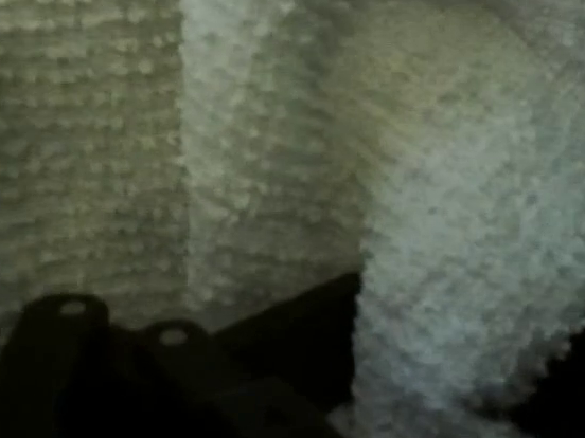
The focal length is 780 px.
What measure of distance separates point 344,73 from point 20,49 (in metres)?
0.055

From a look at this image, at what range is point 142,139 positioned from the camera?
0.133 meters

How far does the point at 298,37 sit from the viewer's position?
129mm

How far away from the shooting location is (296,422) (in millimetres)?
92

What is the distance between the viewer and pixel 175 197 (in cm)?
13.7

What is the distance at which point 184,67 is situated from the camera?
0.131 m

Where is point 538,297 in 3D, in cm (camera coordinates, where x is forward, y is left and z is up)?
(12.4, -3.8, -1.2)

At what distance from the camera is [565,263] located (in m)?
0.124

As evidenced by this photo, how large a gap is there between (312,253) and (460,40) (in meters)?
0.046

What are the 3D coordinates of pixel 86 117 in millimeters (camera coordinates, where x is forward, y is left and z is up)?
(128, 35, 17)

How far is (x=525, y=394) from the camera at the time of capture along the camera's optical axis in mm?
127

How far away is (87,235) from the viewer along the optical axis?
132 mm

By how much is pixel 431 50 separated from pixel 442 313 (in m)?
0.046

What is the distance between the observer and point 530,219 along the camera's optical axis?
4.96 inches

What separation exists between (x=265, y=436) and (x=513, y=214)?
0.192ft

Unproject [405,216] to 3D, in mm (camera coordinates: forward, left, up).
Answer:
(132, -19, 1)
